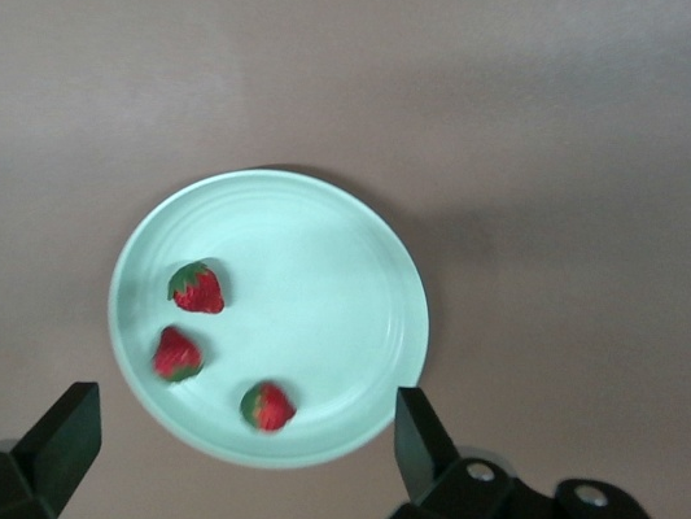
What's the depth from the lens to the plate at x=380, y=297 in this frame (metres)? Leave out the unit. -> 0.315
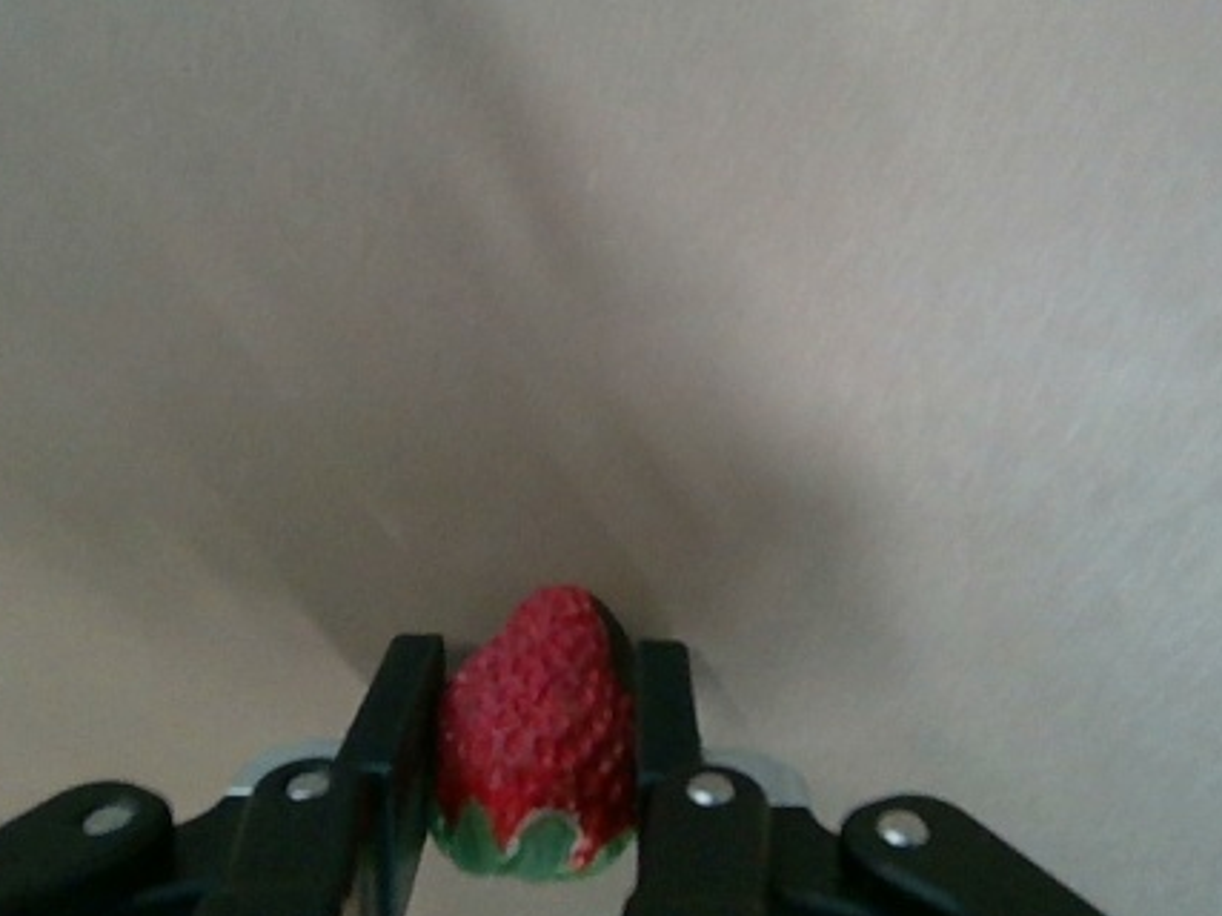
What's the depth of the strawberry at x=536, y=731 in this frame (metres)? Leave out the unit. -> 0.132
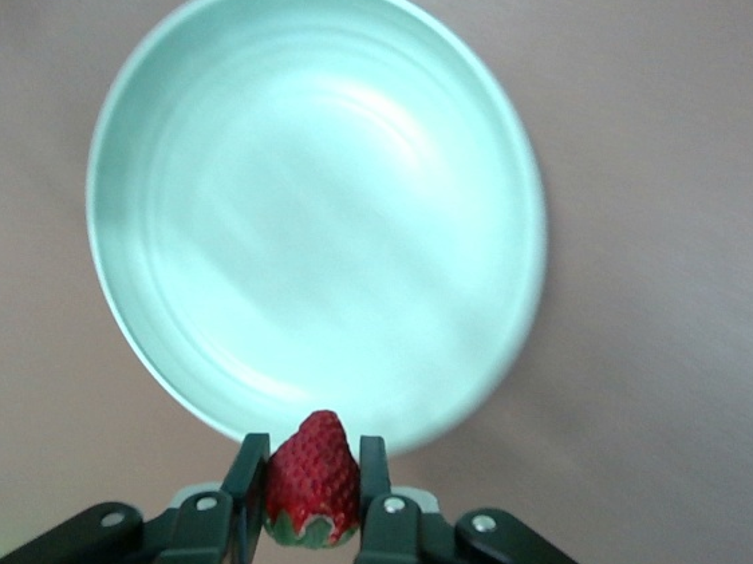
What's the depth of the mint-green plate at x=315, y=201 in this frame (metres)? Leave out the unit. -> 0.229
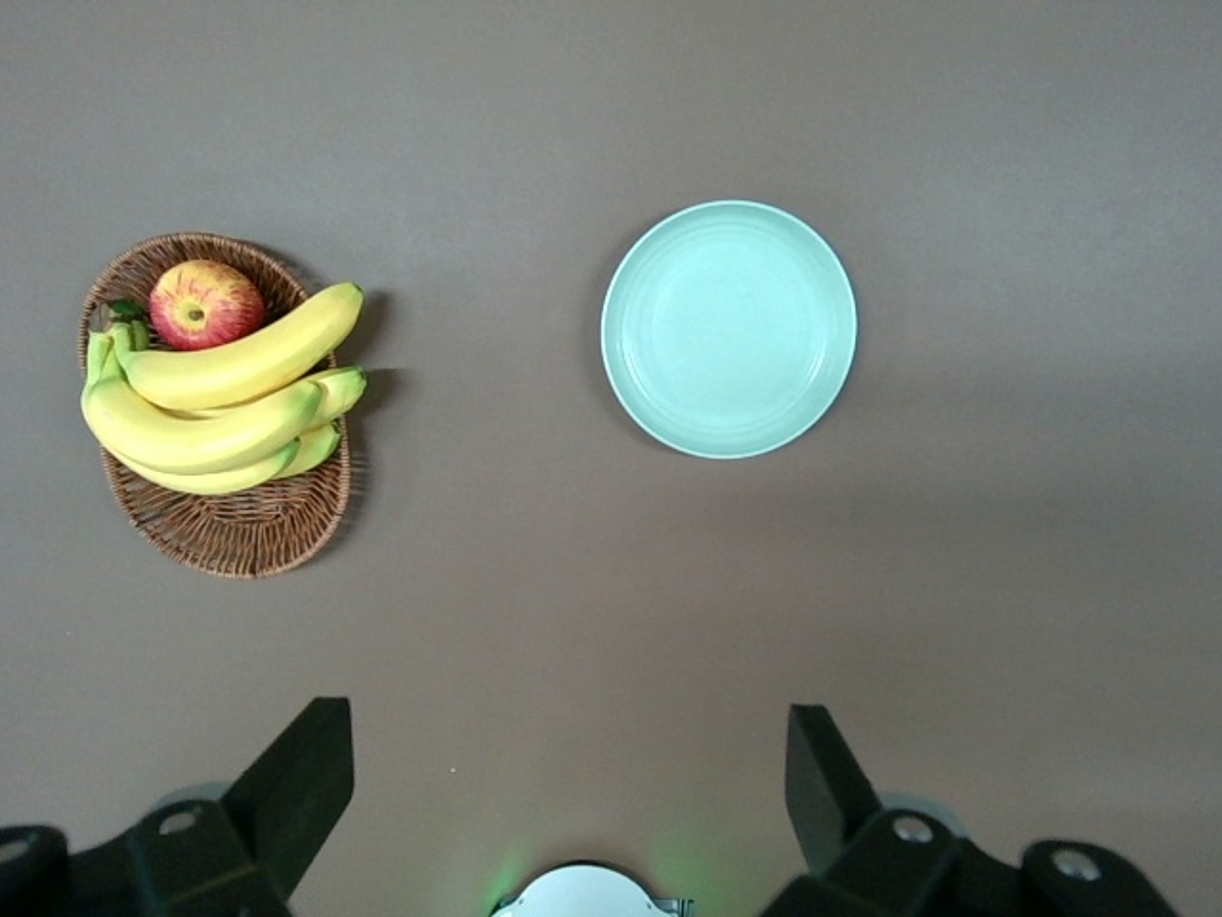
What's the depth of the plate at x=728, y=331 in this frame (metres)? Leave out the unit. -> 0.596
